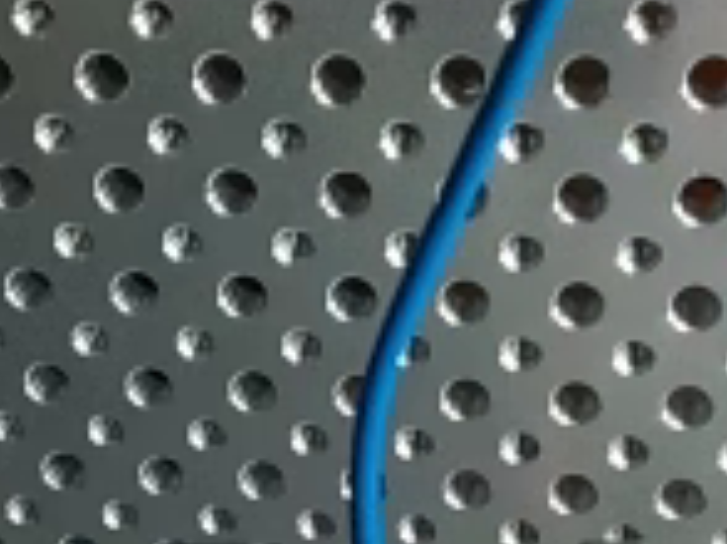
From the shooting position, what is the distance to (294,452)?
282 millimetres

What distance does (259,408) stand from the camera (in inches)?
11.02

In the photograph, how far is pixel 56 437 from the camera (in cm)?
28.9

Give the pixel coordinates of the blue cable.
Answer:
(437, 229)

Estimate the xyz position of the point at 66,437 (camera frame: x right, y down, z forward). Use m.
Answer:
(-0.058, 0.032, 0.289)

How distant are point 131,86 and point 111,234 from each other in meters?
0.03

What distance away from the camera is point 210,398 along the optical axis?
279 millimetres

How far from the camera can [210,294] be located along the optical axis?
0.885 ft

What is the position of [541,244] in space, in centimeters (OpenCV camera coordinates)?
(3.0, -0.5, 25.5)

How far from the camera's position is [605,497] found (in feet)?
0.91

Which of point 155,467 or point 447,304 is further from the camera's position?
point 155,467

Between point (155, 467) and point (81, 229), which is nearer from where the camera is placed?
point (81, 229)

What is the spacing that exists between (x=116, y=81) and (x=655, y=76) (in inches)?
3.57

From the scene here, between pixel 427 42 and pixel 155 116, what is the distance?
0.159 ft

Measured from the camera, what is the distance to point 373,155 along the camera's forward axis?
25.3 centimetres

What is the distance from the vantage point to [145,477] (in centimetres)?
29.1

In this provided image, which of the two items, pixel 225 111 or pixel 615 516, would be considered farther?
pixel 615 516

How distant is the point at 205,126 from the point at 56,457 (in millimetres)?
81
